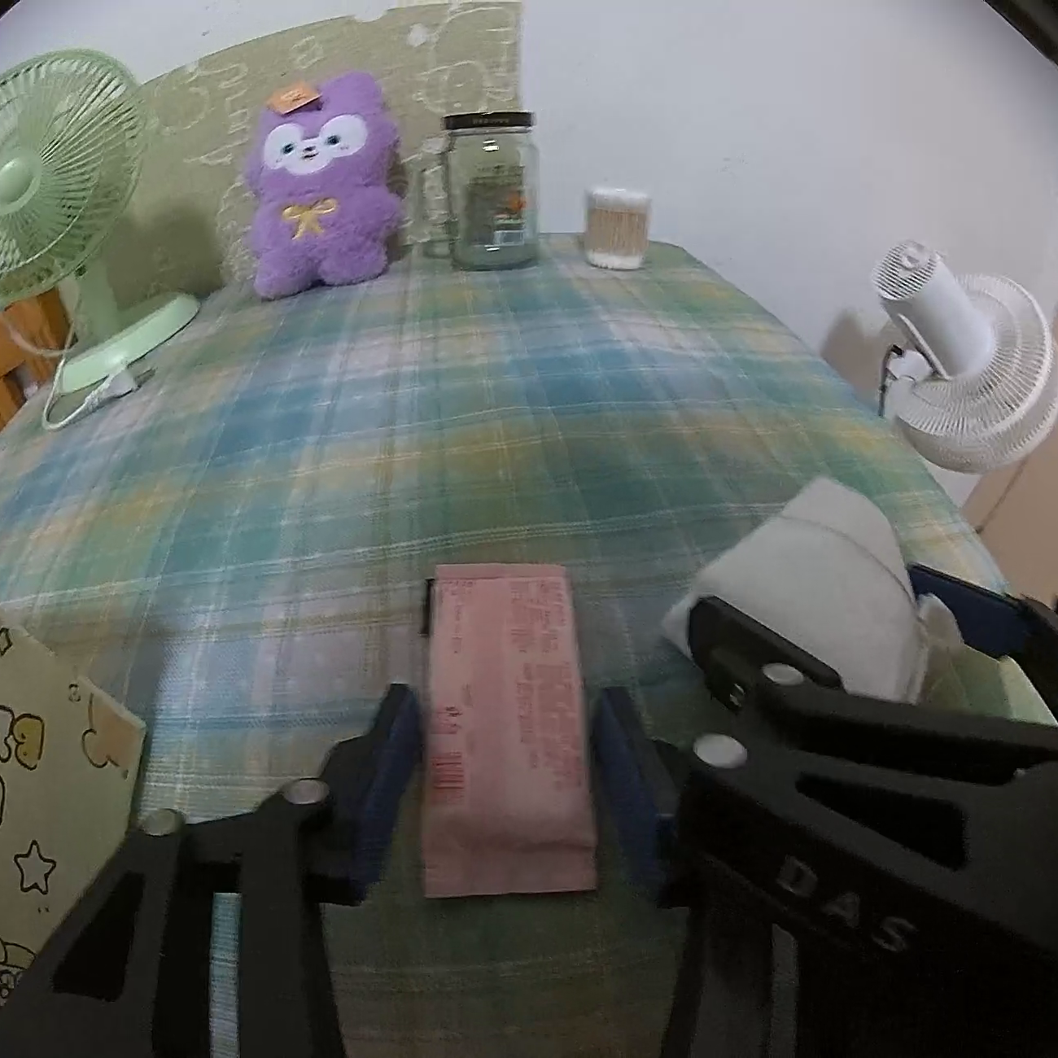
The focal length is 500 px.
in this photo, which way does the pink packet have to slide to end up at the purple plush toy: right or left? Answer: left
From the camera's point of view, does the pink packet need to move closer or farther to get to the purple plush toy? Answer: farther
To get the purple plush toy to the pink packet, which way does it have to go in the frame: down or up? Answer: down
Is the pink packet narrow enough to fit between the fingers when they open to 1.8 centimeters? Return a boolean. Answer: False
